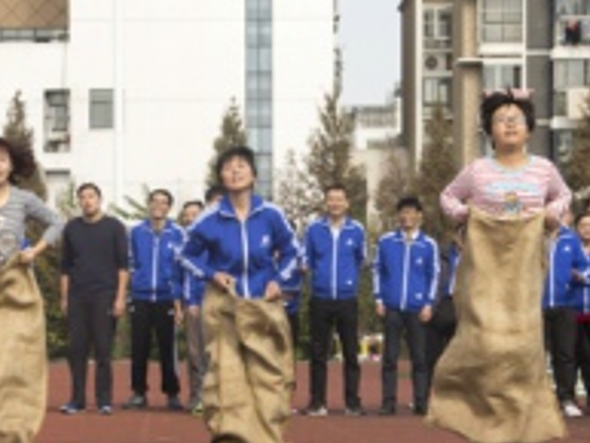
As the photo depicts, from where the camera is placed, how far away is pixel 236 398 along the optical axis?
13.8 meters

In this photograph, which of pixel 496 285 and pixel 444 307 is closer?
pixel 496 285

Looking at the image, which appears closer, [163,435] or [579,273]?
[163,435]

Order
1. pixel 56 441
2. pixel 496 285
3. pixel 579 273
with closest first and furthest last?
pixel 496 285
pixel 56 441
pixel 579 273

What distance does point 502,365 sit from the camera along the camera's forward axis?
42.9 feet

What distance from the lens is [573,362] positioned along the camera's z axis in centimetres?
2225

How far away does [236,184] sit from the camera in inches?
581

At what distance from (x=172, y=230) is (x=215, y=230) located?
30.9 feet

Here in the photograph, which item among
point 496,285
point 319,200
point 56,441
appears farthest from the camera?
point 319,200

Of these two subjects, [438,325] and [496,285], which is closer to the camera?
[496,285]

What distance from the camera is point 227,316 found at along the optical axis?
550 inches

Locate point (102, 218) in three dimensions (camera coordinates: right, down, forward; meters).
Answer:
(-2.04, -0.03, 22.36)

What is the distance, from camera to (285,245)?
14773 millimetres

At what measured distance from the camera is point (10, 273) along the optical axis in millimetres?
13447

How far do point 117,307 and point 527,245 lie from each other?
804 cm

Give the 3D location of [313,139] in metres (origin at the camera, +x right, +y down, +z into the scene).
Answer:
(0.62, -2.82, 72.64)

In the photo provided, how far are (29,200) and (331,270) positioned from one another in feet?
27.4

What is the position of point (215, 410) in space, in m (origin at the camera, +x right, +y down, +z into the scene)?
(-0.52, 1.24, 13.80)

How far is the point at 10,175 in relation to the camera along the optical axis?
46.3 ft

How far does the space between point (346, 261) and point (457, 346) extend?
29.1ft

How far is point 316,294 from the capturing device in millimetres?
22114

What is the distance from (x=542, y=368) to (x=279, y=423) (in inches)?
72.5

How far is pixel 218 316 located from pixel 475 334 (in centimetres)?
183
